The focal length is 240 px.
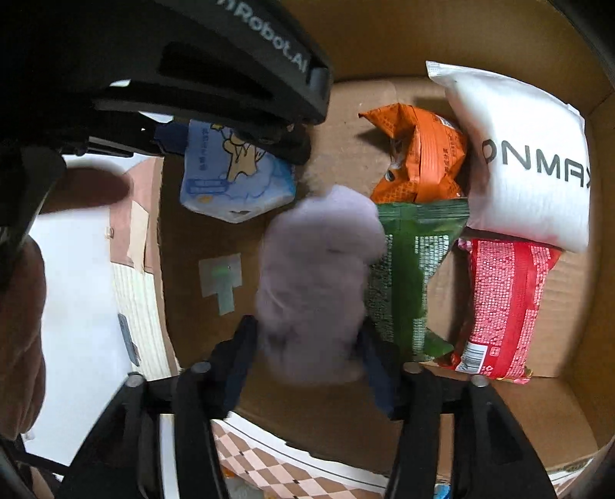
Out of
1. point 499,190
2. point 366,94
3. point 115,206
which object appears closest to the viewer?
point 499,190

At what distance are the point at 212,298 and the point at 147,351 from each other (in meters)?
0.428

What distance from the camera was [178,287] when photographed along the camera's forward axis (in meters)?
0.136

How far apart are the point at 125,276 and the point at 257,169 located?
489mm

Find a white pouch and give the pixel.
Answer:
(526, 153)

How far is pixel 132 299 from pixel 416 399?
1.788ft

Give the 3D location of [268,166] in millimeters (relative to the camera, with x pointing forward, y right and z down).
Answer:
(112, -19, -47)

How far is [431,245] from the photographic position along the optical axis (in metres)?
0.085

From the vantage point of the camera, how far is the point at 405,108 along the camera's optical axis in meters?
0.097

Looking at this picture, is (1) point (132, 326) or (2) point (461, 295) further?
(1) point (132, 326)

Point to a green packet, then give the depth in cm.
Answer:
(408, 268), 9.2 cm

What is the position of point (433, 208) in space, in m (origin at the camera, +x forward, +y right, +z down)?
(0.089, 0.054, -0.022)

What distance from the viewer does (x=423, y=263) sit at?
0.088 m

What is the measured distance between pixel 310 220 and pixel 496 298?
0.113m

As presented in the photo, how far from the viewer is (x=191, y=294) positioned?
0.474ft

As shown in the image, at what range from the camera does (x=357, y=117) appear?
14.4cm

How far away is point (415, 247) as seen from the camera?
0.293 feet

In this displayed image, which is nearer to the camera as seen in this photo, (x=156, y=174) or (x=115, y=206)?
(x=156, y=174)

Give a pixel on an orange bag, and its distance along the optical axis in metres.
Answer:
(419, 153), 0.095 metres

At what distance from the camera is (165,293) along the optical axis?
0.420 feet

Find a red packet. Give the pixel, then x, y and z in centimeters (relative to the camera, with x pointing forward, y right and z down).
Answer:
[503, 303], at (9.8, 11.2, 2.5)
